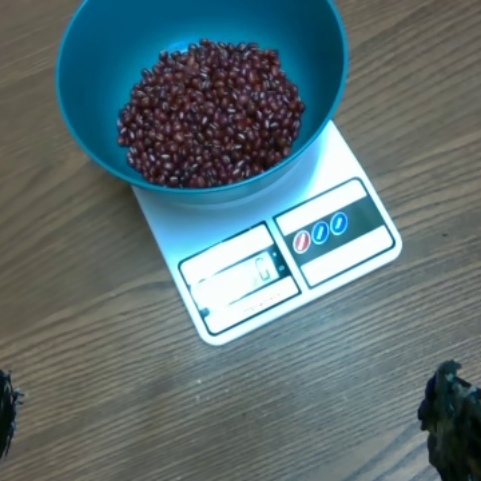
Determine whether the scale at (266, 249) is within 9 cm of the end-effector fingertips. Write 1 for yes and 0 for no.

0

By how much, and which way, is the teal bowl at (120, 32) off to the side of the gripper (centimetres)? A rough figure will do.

Left by 7 cm

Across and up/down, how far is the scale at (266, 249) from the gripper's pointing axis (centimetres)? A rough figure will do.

Right by 3 cm and down by 6 cm

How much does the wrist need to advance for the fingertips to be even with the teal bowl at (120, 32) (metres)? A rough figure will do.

Around 0.25 m

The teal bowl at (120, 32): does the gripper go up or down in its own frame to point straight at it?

Up

